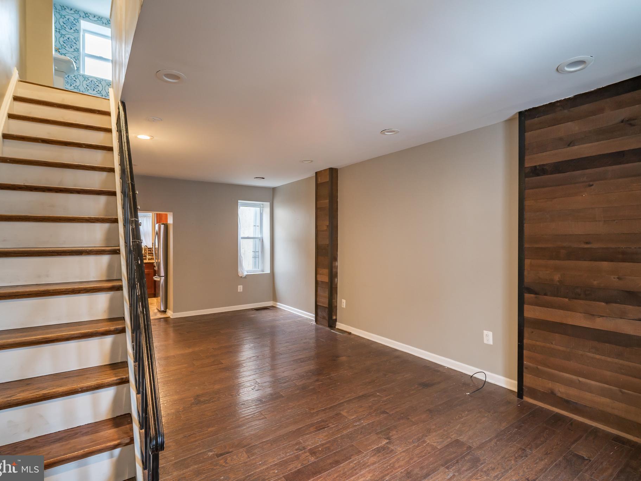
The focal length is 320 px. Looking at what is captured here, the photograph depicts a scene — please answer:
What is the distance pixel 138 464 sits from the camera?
1.40 m

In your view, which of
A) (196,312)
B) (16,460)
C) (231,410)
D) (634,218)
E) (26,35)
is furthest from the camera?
(196,312)

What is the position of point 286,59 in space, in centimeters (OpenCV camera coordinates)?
(-21, -110, 193)

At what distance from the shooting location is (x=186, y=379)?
3.10m

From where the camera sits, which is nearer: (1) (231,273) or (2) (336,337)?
(2) (336,337)

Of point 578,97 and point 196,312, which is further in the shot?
point 196,312

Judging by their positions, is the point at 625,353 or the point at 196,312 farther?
the point at 196,312

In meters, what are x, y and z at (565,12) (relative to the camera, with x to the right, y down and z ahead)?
(1.18, -1.10, 1.49)

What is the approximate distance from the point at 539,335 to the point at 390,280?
1.75 metres

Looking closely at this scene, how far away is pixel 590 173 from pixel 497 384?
1.96m

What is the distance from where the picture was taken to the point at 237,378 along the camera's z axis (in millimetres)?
3107

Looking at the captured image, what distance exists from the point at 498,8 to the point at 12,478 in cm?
288

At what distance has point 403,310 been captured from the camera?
12.6ft

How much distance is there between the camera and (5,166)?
224cm

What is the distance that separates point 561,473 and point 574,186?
6.30 ft

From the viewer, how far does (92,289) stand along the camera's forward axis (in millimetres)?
1850

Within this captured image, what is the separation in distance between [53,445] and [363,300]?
3.55m

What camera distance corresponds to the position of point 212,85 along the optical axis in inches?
88.8

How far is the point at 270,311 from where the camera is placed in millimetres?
6058

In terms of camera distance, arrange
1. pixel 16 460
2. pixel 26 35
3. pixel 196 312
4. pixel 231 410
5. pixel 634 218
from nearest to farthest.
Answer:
pixel 16 460
pixel 634 218
pixel 231 410
pixel 26 35
pixel 196 312

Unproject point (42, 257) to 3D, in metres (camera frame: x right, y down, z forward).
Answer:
(-1.66, 0.10, 1.92)

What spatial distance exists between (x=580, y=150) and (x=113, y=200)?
351cm

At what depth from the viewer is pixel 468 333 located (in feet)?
10.3
